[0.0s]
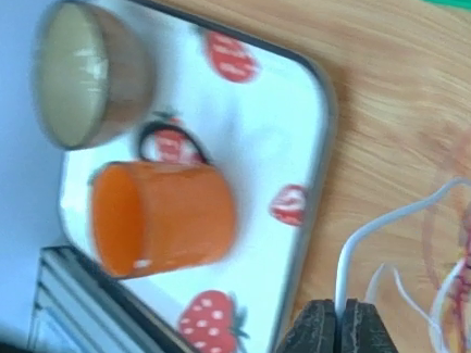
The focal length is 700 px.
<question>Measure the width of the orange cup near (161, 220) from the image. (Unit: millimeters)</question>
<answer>83mm</answer>
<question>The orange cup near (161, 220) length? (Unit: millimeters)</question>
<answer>117mm</answer>
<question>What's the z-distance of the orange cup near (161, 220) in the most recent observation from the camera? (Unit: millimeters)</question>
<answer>507mm</answer>
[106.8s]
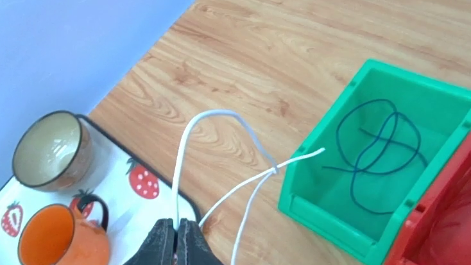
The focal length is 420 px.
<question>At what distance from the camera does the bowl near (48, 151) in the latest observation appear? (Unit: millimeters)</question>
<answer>658mm</answer>
